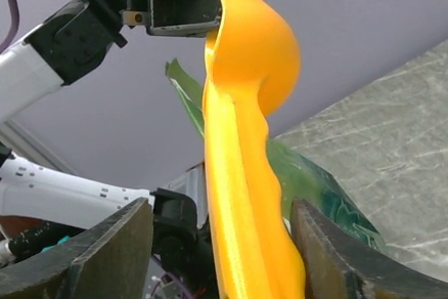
How far from the tips of my gripper is the scoop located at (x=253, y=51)?
a. 14.6 cm
b. 3.2 cm
c. 6.8 cm
-> c.
so is the green bag located at (x=303, y=179) left of the tool tip or what
a. No
b. Yes
-> a.
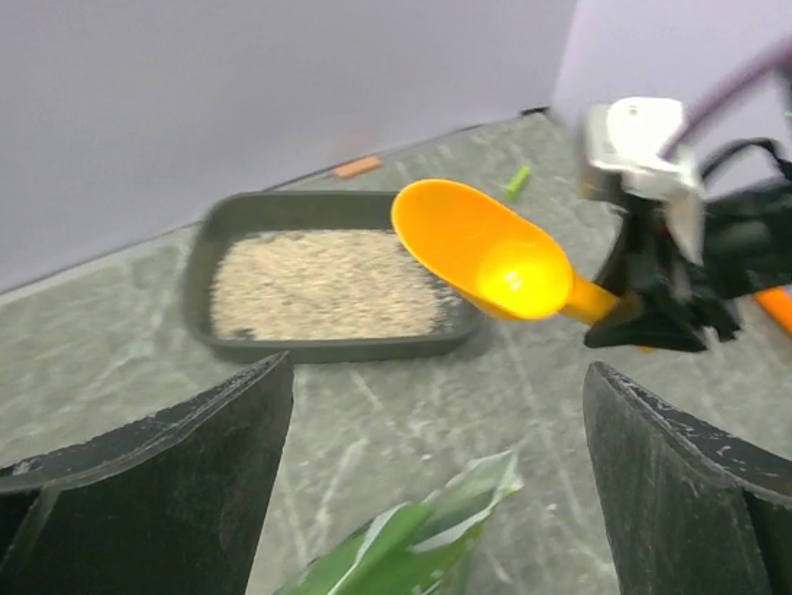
How far from the tips of my gripper is the orange scoop located at (x=476, y=243)?
a. 18.7 cm
b. 12.0 cm
c. 7.7 cm
d. 4.9 cm
-> a.
so is the green bag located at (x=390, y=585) left of the tool tip or what
a. No
b. Yes
-> b.
